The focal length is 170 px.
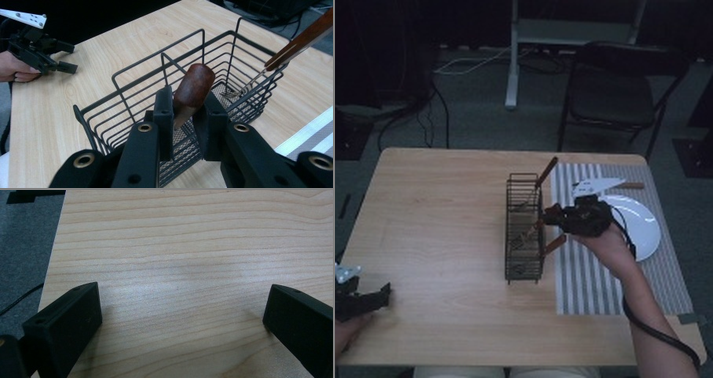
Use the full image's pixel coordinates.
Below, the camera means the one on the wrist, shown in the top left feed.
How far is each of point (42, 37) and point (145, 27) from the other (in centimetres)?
25.8

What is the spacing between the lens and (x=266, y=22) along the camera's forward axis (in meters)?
1.40

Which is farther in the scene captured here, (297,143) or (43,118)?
(43,118)

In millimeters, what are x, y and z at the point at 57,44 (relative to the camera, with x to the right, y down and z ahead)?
(-278, -128, 435)

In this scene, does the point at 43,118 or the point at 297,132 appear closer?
the point at 297,132

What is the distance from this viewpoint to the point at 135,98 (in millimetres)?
334

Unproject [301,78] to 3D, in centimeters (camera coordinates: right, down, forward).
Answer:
(24.6, -2.8, 30.8)

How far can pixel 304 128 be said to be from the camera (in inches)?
9.89

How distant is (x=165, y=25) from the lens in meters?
0.49

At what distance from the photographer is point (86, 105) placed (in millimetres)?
340

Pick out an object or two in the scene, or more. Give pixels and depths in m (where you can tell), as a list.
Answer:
- caddy (157,85)
- utensil handle (192,91): 0.078 m

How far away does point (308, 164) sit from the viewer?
2.11 inches

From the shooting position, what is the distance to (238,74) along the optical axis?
334 mm

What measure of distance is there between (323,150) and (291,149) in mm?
38

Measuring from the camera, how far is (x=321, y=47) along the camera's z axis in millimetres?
1168

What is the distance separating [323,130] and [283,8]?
143.6 centimetres

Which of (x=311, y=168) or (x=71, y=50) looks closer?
(x=311, y=168)
